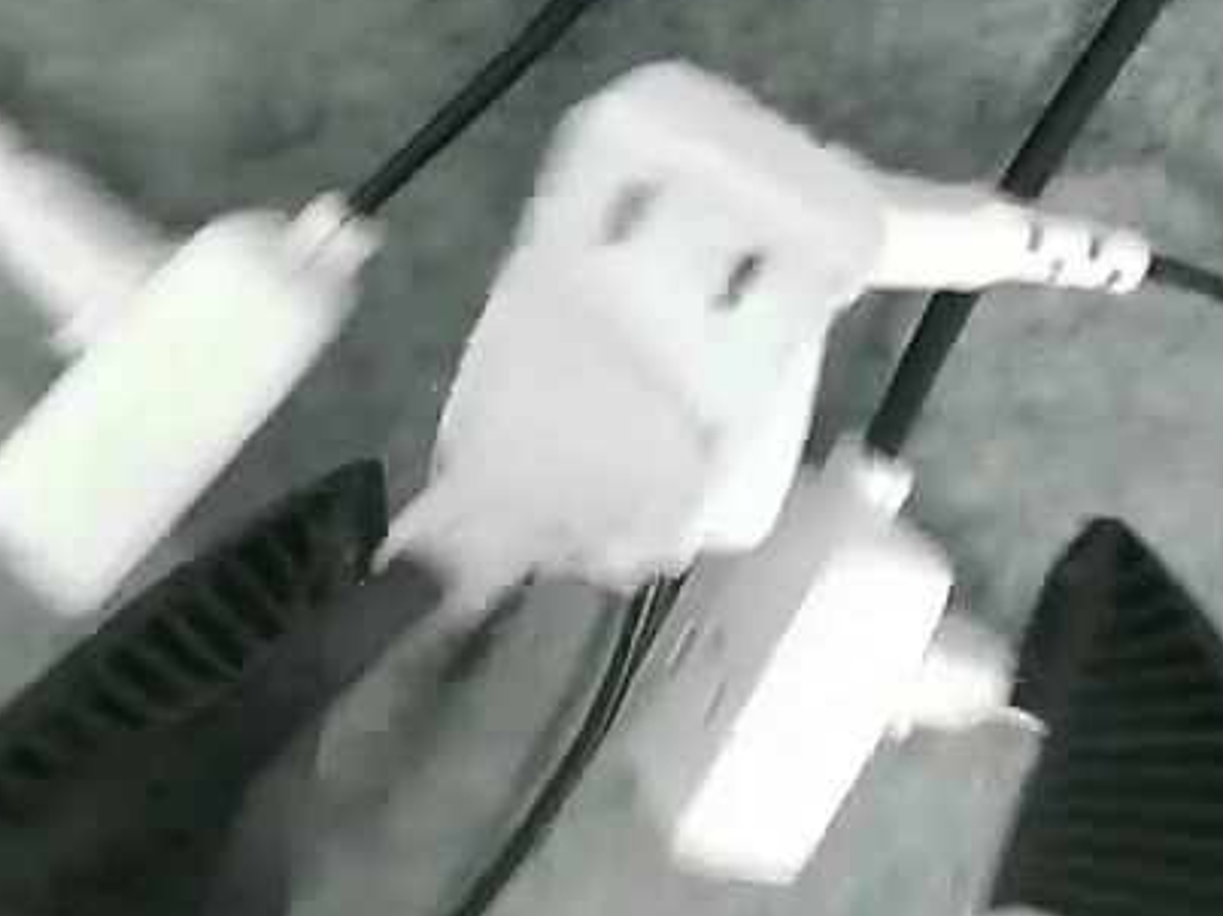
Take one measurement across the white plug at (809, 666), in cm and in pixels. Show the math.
True size ≈ 5.3 cm
Endpoints: (645, 792), (944, 564)
Size in pixels = sqrt((944 - 645)^2 + (792 - 564)^2) = 376 px
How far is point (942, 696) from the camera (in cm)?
19.4
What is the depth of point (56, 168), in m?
0.170
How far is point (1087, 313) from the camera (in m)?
0.191
